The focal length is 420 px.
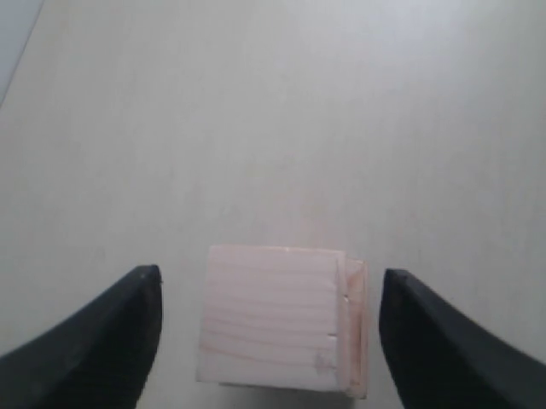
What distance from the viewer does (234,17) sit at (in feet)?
1.472

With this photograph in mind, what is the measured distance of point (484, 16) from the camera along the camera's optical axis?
40.9 centimetres

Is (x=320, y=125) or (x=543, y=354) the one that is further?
(x=320, y=125)

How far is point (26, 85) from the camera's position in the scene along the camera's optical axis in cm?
45.5

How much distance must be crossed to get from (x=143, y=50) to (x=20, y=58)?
0.463ft

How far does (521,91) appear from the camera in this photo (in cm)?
37.9

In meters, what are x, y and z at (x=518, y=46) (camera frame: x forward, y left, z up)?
(0.394, -0.229, 0.129)

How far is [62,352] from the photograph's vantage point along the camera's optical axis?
0.073 metres

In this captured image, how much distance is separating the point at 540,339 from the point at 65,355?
1.139 feet

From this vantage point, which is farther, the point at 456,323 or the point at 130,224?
the point at 130,224

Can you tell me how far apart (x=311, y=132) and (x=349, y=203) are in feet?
0.252

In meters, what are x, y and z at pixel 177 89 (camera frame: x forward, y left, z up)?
(0.428, 0.095, 0.097)

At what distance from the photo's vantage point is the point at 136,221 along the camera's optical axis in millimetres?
387

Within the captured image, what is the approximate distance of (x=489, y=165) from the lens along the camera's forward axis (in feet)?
1.185

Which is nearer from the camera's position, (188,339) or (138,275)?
(138,275)

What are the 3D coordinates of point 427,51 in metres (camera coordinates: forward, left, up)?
(0.405, -0.149, 0.128)

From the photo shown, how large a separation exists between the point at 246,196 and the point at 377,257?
126 millimetres

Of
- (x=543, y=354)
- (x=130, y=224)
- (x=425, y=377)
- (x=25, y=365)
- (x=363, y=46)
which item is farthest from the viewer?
(x=363, y=46)

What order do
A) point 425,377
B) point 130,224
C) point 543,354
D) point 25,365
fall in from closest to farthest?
point 25,365 → point 425,377 → point 543,354 → point 130,224

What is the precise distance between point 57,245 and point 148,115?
0.149 meters

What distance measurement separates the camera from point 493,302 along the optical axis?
0.326 m

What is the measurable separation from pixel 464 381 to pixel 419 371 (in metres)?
0.021

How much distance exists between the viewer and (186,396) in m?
0.334
